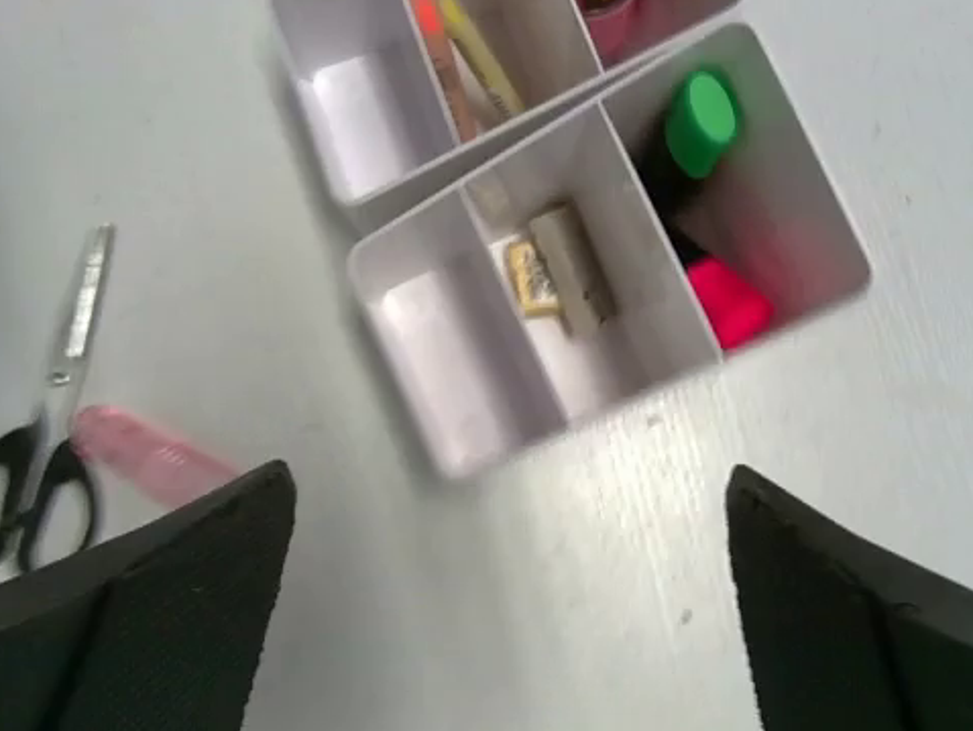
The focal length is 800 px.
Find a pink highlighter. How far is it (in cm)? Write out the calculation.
Location: (159, 463)
Edge pixels: (134, 485), (164, 432)
Size in pixels = √((164 - 134)² + (485 - 432)²) = 61 px
Real size ≈ 2.6 cm
Depth = focal length × real size / size in pixels = 800 × 2.6 / 61 = 34.1 cm
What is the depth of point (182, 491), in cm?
33.8
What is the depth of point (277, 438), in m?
0.35
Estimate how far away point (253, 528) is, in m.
0.13
